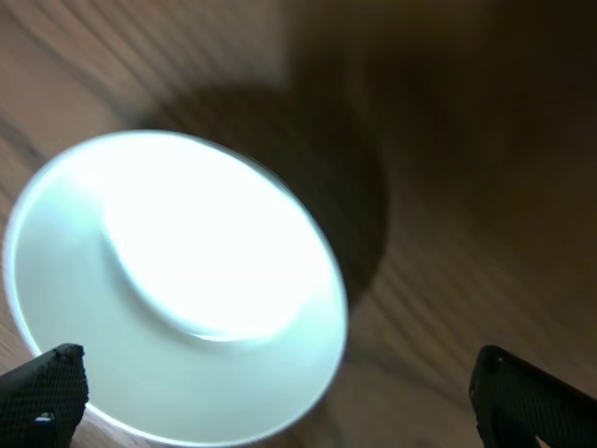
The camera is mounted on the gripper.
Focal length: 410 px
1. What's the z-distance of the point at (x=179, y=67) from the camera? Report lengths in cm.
15.4
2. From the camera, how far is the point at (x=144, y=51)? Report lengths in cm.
15.3
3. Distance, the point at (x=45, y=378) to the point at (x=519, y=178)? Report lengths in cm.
16.3
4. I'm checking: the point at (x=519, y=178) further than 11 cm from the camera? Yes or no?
yes
